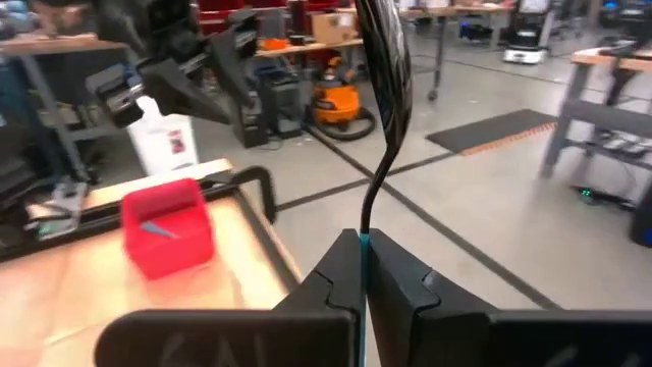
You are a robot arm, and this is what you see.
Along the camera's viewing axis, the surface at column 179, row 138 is 2.16 meters out.
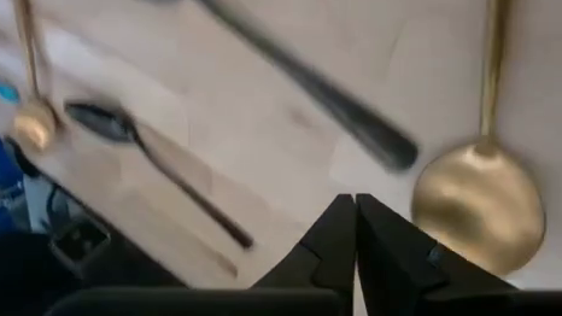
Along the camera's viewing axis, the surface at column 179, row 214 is 0.35 meters out.
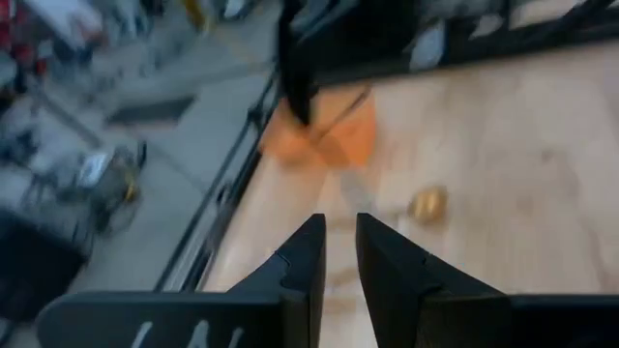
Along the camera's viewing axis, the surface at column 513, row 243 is 0.34 meters out.
